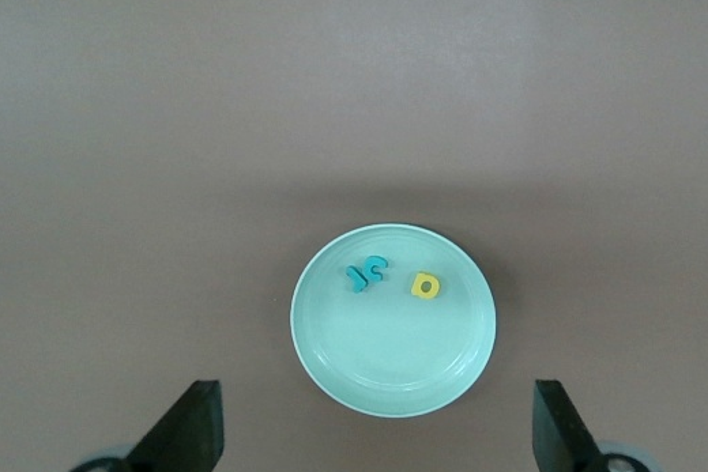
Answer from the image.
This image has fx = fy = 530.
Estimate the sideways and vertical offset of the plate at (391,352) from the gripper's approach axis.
Move the gripper 0.012 m to the left and 0.132 m down.
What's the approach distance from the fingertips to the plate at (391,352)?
Close to 0.358 m.
